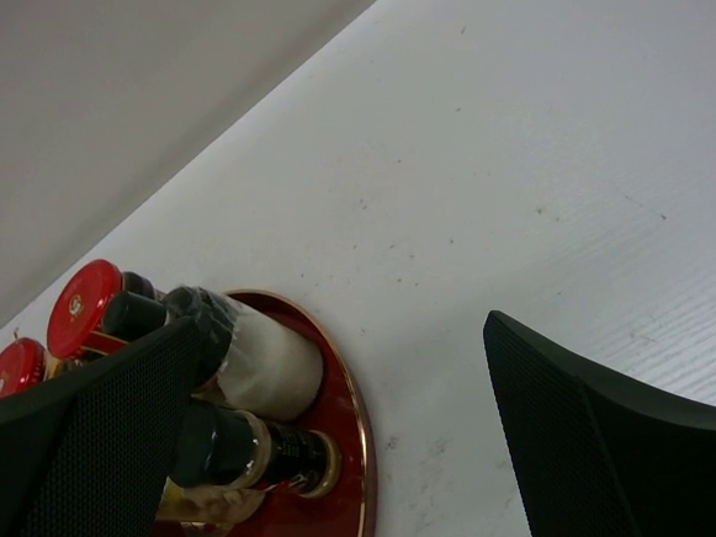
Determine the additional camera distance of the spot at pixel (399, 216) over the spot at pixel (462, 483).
0.106 meters
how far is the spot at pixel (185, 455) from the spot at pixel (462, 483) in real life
0.145 meters
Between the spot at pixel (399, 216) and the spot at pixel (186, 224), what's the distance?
0.282 meters
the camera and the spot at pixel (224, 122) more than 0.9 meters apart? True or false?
false
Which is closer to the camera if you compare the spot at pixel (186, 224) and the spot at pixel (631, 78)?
the spot at pixel (631, 78)
